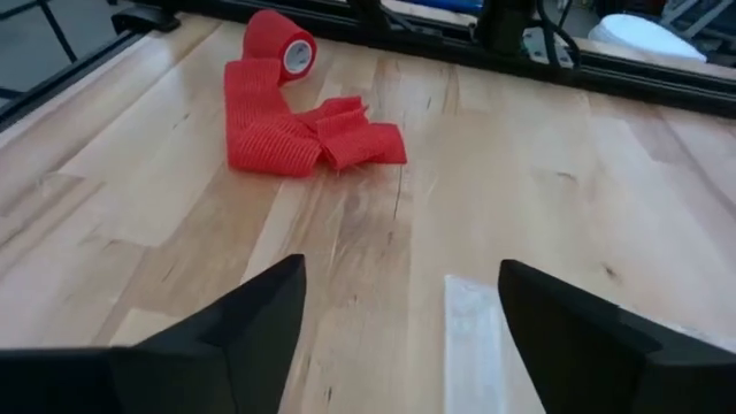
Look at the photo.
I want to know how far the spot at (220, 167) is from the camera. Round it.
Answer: Looking through the camera, the spot at (220, 167) is about 24 centimetres away.
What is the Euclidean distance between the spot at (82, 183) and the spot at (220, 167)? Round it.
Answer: In the real scene, the spot at (82, 183) and the spot at (220, 167) are separated by 8 centimetres, point to point.
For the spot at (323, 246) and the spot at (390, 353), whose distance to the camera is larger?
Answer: Of the spot at (323, 246) and the spot at (390, 353), the camera is farther from the spot at (323, 246).
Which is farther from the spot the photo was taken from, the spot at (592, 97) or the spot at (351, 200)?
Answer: Of the spot at (592, 97) and the spot at (351, 200), the more remote from the camera is the spot at (592, 97).
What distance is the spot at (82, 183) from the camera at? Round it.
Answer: The estimated depth of the spot at (82, 183) from the camera is 22 centimetres.
